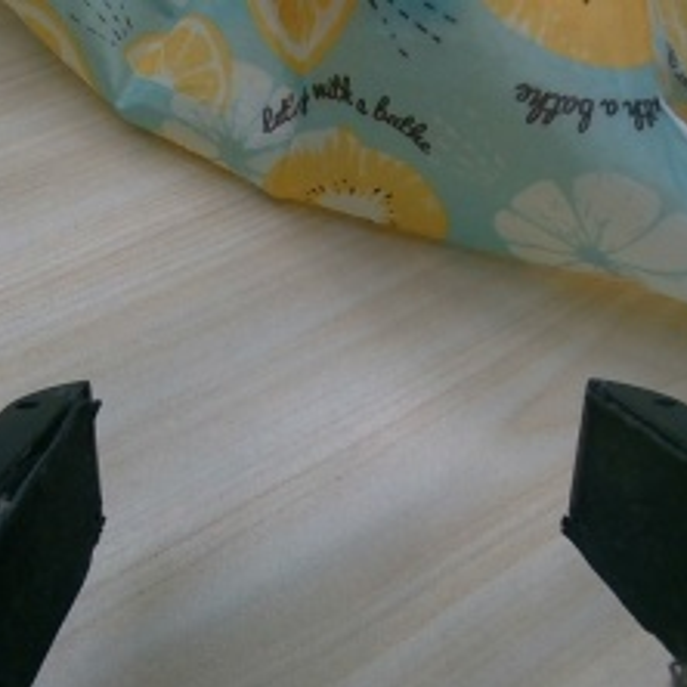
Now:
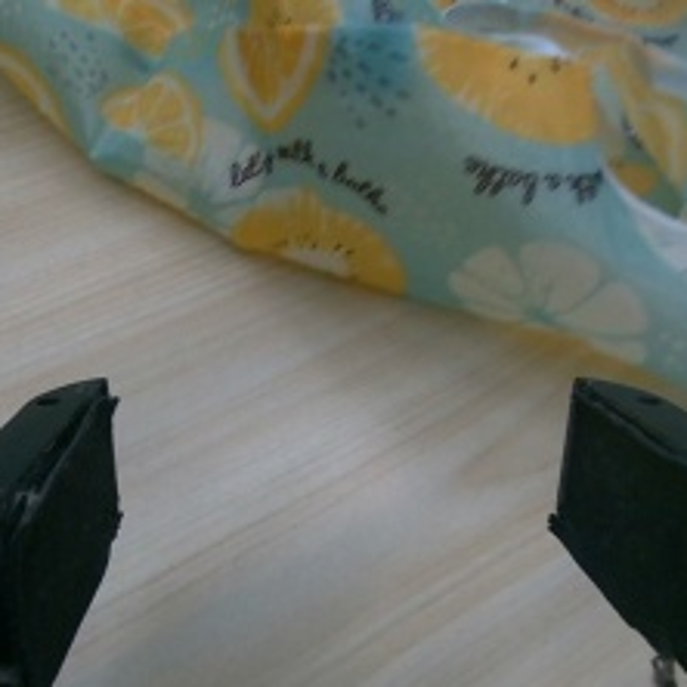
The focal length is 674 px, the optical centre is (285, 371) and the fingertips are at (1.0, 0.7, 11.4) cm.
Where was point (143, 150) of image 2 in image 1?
[172, 97]
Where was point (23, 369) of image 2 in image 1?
[56, 324]
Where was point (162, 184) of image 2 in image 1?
[192, 132]
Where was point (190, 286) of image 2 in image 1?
[224, 237]
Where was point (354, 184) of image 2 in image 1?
[396, 121]
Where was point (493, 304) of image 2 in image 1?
[541, 246]
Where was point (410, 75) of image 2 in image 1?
out of view
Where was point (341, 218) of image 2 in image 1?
[381, 158]
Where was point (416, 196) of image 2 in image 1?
[462, 129]
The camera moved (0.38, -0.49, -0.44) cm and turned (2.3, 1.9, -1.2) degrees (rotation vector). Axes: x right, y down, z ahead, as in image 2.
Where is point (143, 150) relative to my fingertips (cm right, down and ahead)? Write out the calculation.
Same point in image 1: (172, 97)
Lens distortion: small
With the camera's turn undone = (172, 97) rotated by (-2.3, -1.9, 1.2) degrees = (156, 124)
Disparity in y = 124 - 150 = -26 px
Pixels from centre = 124 - 371 = -247 px
Depth = (focal length * move down - pixels from centre * move ahead) / disparity = (674 * (-0.49) - (-247) * (-0.44)) / (-26) = (-330.26 - 108.68) / (-26) = -438.94 / (-26) = 16.9 cm
Right of the camera = (x - centre x) * depth / focal length = (143 - 285) * 16.9 / 674 = -3.6 cm
Down from the camera = (y - centre y) * depth / focal length = (150 - 371) * 16.9 / 674 = -5.5 cm
From the fingertips = (right, down, depth) - fingertips = (-3.6, -5.5, 16.9) - (1.0, 0.7, 11.4) = (-4.6, -6.2, 5.5) cm
Between the fingers? no
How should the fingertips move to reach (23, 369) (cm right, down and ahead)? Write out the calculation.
Same point in image 1: (56, 324)
Lens distortion: small
With the camera's turn undone = (56, 324) rotated by (-2.3, -1.9, 1.2) degrees = (32, 346)
Disparity in y = 346 - 369 = -23 px
Pixels from centre = 346 - 371 = -25 px
Depth = (focal length * move down - pixels from centre * move ahead) / disparity = (674 * (-0.49) - (-25) * (-0.44)) / (-23) = (-330.26 - 11) / (-23) = -341.26 / (-23) = 14.8 cm
Right of the camera = (x - centre x) * depth / focal length = (23 - 285) * 14.8 / 674 = -5.8 cm
Down from the camera = (y - centre y) * depth / focal length = (369 - 371) * 14.8 / 674 = 0.0 cm
From the fingertips = (right, down, depth) - fingertips = (-5.8, 0.0, 14.8) - (1.0, 0.7, 11.4) = (-6.8, -0.7, 3.4) cm
Between the fingers? no
